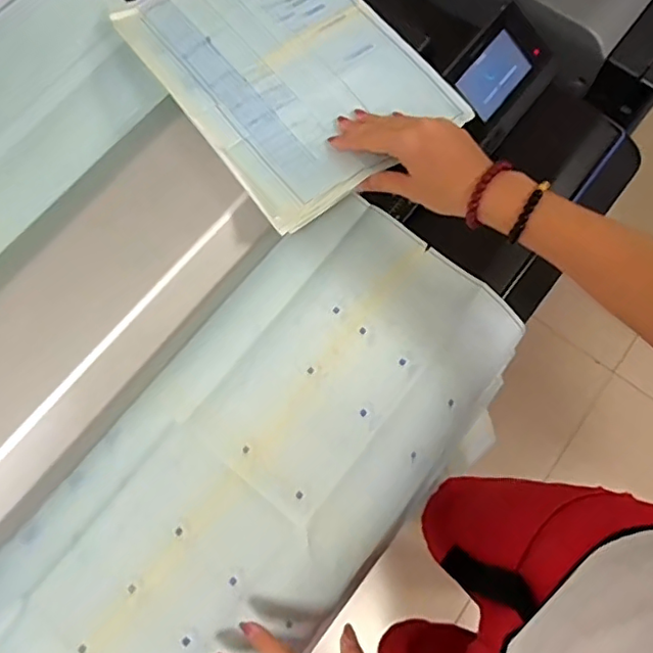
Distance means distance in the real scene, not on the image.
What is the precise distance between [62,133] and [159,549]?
447 millimetres

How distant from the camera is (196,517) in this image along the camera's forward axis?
1.856 ft

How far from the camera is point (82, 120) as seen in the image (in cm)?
66.0

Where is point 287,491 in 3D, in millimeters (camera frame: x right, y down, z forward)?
(-35, 155, 567)

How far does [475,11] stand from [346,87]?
1.313 ft

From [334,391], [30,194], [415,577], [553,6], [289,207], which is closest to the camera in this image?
[289,207]

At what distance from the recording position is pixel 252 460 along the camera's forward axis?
0.577 metres

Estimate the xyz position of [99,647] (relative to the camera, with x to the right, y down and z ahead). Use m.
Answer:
(-0.197, 0.281, 0.549)

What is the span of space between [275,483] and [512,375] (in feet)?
3.293

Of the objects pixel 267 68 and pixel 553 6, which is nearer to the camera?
pixel 267 68

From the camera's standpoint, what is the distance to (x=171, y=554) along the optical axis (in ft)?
1.832

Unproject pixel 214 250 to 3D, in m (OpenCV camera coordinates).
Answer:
(-0.109, -0.075, 0.577)

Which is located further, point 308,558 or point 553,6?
point 553,6

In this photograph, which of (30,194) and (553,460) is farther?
(553,460)

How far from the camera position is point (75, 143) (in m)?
0.662

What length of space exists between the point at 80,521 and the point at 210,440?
0.449ft

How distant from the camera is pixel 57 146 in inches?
25.72

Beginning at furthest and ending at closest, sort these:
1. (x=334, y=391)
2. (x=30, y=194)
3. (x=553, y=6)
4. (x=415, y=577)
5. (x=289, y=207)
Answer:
(x=415, y=577)
(x=553, y=6)
(x=30, y=194)
(x=334, y=391)
(x=289, y=207)

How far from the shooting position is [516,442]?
1.466 metres

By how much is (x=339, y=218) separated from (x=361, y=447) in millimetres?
238

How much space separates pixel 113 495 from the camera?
578mm

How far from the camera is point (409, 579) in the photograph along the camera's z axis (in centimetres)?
136.6

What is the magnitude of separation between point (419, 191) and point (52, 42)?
42.9cm
